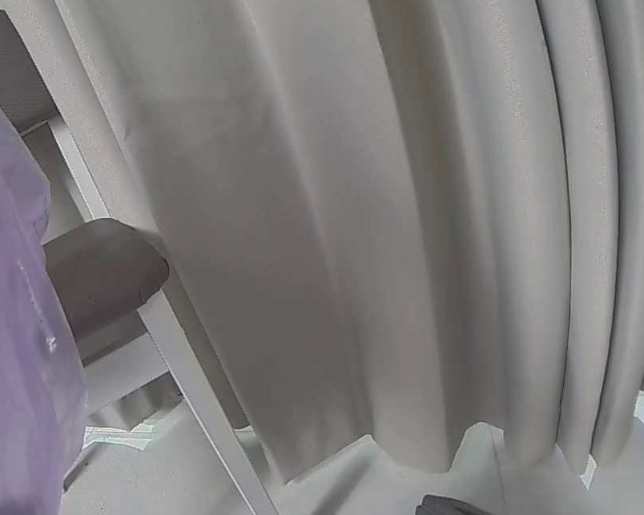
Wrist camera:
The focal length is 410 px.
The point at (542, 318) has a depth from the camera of 38.7 cm.
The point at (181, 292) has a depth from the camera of 42.3 cm.
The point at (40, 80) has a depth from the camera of 46.8 cm.
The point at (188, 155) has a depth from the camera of 37.4 cm.
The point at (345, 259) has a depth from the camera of 44.5 cm.
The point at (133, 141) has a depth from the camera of 34.5 cm.
